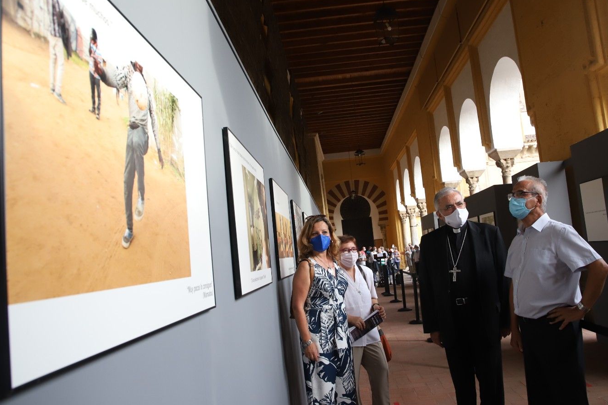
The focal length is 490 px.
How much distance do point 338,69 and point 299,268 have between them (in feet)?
33.4

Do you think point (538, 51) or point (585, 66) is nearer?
point (585, 66)

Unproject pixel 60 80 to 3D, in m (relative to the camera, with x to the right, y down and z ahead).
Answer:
(-0.38, -0.19, 0.78)

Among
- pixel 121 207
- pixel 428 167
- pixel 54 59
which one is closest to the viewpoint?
pixel 54 59

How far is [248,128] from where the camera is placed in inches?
109

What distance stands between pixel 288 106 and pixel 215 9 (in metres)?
5.75

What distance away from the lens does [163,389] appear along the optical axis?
1.14 metres

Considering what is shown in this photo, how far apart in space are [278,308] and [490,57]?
6811mm

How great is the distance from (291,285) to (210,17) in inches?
98.7

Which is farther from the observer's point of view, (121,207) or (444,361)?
(444,361)

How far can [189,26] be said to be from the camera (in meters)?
1.76

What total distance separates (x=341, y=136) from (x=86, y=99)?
64.2 ft

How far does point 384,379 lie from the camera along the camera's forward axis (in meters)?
3.70

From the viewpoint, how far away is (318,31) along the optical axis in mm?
10207

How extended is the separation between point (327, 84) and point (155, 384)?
1258 centimetres

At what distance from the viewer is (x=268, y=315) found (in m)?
2.71

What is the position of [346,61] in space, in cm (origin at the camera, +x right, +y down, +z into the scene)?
(104, -348, 1195)

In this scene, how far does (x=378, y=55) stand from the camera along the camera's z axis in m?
12.0

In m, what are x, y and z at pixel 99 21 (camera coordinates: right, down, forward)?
(-0.39, -0.35, 0.95)

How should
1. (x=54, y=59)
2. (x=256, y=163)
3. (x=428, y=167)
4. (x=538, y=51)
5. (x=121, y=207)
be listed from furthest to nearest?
(x=428, y=167)
(x=538, y=51)
(x=256, y=163)
(x=121, y=207)
(x=54, y=59)

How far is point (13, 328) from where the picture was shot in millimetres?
633

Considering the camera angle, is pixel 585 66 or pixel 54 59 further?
pixel 585 66

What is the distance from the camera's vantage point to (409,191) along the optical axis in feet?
61.6
